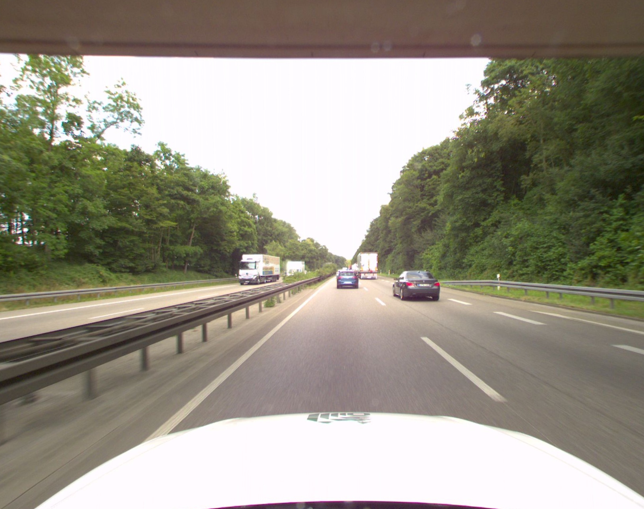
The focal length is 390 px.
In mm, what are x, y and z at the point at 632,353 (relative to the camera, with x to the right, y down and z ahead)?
(5548, 1744, 6664)

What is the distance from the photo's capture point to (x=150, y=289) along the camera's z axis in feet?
115

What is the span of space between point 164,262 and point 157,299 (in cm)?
2753

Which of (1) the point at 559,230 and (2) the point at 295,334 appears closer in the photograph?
(2) the point at 295,334

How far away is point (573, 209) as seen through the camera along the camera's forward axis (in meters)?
20.0

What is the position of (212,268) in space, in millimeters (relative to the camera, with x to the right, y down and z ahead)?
(-17171, 2283, 60695)

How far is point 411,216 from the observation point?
193 ft

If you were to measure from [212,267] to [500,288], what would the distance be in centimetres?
4751

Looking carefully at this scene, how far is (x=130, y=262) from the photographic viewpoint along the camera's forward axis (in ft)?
126

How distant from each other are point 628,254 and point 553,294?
3201 mm

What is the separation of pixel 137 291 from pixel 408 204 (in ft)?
130

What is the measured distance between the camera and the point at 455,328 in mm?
9747

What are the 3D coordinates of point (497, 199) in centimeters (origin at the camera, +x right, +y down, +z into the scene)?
(1488, -455, 3238)

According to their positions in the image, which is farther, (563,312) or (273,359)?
(563,312)

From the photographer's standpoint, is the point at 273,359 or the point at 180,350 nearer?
the point at 273,359

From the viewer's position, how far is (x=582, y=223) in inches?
726

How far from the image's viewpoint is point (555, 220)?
838 inches

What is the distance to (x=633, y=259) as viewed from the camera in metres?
15.2

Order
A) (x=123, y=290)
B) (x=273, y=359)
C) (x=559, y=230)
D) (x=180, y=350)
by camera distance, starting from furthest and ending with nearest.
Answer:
(x=123, y=290), (x=559, y=230), (x=180, y=350), (x=273, y=359)

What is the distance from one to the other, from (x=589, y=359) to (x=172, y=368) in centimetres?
682

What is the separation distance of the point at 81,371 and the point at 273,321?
24.9ft

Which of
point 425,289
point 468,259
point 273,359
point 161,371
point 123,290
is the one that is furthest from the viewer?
point 468,259

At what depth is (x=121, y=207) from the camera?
128 ft
